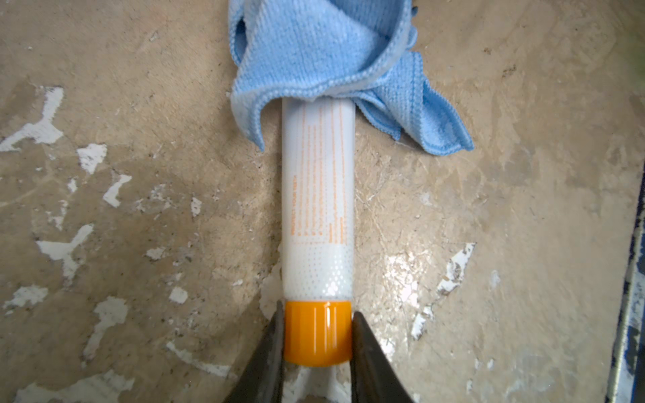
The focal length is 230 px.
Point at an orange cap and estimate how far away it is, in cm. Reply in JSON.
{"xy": [316, 321], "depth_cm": 8.5}
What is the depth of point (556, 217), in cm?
13.9
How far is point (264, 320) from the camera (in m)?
0.106
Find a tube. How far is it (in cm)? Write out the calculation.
Pixel: (319, 122)
Edge pixels: (282, 231), (353, 232)
Apparent span = sqrt((353 - 282)**2 + (232 - 231)**2) = 71 px
Real span ~ 3.2 cm
Depth = focal length * real span / apparent span = 230 * 3.2 / 71 = 10.4 cm
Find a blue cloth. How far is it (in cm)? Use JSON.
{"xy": [310, 49], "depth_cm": 8.9}
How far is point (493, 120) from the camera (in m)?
0.154
